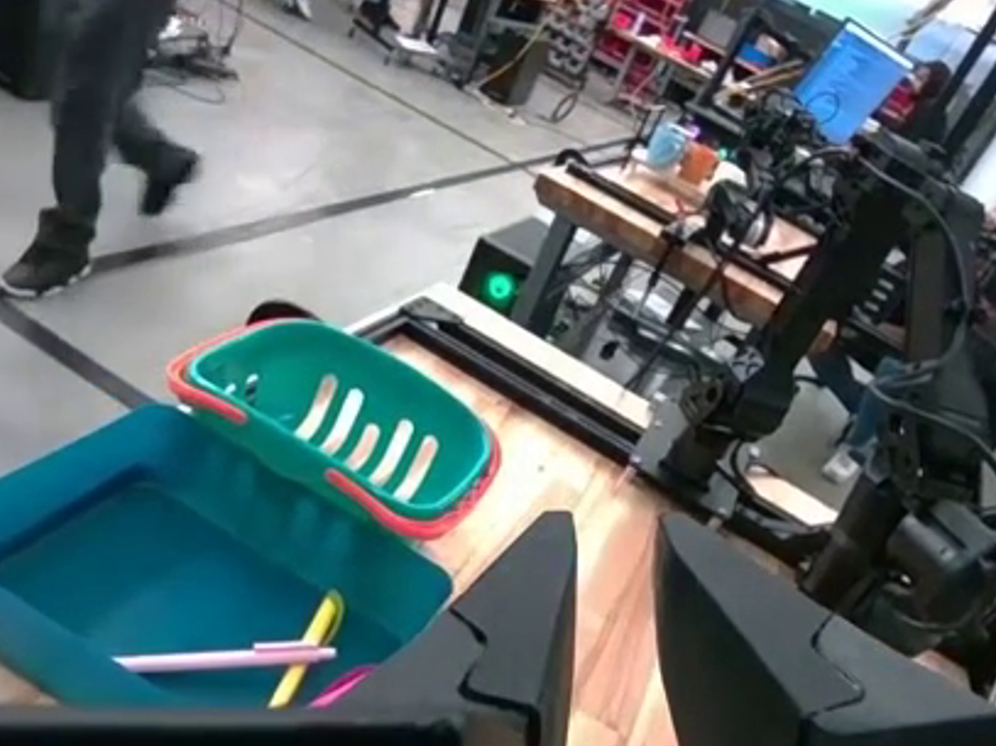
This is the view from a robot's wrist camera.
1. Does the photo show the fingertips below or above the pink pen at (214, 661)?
above
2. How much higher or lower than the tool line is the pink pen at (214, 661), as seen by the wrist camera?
down 0.244 meters
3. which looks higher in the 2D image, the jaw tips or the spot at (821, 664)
the jaw tips
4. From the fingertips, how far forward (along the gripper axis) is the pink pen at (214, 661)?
0.296 meters
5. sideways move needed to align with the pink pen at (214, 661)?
left 0.214 meters
